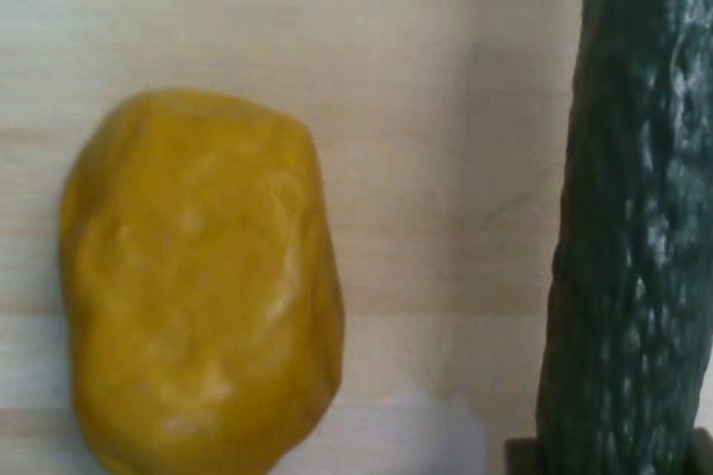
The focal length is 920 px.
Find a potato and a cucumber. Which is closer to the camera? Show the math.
Potato: at (201, 294), depth ≈ 18.7 cm
Cucumber: at (658, 261), depth ≈ 15.3 cm
Compare the depths: 15.3 < 18.7
Closer to the camera: cucumber
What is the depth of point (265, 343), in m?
0.19
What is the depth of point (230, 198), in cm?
19.2
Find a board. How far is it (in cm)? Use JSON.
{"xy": [427, 153], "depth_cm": 24.9}
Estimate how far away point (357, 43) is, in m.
0.25
